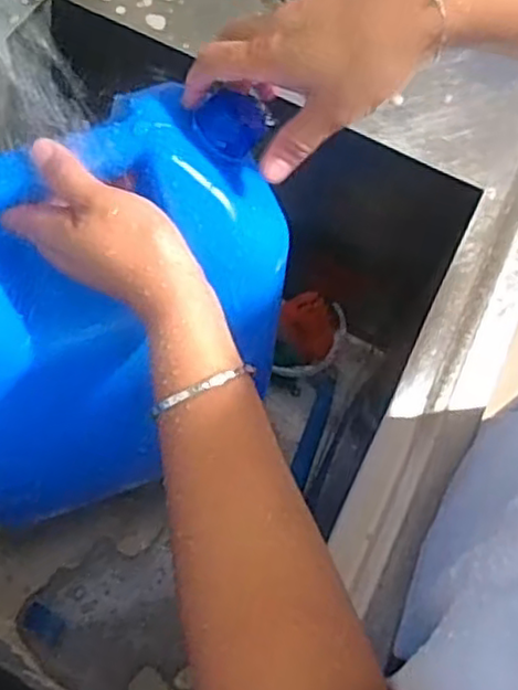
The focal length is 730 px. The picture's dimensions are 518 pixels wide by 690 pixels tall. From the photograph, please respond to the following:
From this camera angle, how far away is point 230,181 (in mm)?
421

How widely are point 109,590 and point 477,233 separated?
1.715 feet

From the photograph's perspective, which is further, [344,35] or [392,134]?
[392,134]

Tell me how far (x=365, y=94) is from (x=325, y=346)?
544 mm

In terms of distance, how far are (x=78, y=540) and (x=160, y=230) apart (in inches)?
21.45

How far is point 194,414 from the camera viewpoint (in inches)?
13.79

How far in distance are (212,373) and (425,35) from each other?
0.190 meters

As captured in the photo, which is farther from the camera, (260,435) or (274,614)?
(260,435)

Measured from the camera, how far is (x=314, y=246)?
35.61 inches

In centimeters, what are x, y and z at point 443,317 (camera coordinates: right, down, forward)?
(13.9, -2.5, 56.9)

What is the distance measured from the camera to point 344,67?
355 mm

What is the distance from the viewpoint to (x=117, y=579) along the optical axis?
2.624 ft

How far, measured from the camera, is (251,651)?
30.7cm

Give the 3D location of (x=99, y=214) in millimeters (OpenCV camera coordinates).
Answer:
(-82, -68, 363)

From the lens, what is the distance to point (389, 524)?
49.7cm

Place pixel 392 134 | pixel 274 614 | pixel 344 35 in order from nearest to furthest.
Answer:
pixel 274 614, pixel 344 35, pixel 392 134

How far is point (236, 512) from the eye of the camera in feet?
1.094

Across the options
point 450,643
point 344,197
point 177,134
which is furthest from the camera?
point 344,197

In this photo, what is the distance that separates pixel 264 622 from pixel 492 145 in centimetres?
46.9

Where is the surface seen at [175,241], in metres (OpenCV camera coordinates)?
(-0.044, -0.056, 0.373)

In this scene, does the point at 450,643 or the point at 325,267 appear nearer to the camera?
the point at 450,643

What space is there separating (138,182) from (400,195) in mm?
555

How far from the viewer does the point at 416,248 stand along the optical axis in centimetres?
92.0
